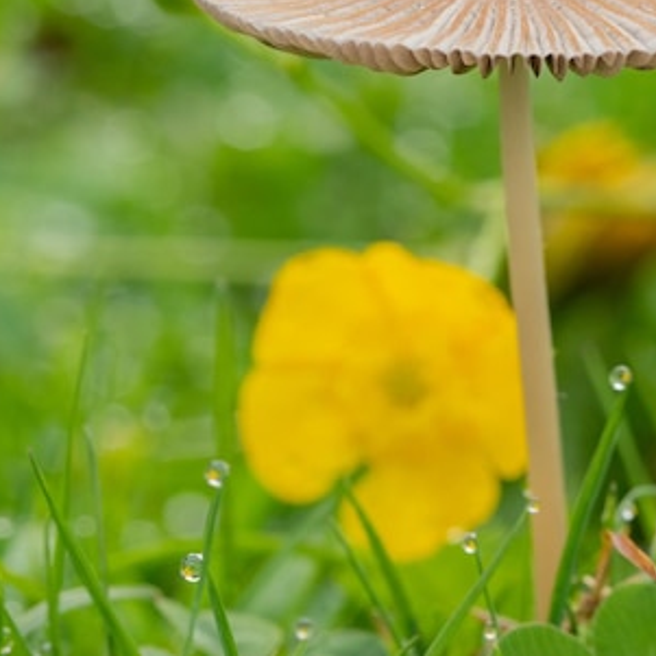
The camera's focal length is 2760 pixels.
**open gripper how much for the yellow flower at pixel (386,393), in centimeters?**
Somewhere near 1.8 cm.

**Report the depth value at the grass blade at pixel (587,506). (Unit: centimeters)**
It's 13.1 cm away.

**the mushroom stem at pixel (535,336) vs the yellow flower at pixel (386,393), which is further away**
The yellow flower, by depth.

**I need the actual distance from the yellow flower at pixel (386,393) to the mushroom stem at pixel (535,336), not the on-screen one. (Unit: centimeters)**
I get 2.2 cm.

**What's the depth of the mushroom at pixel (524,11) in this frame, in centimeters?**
It's 12.2 cm away.

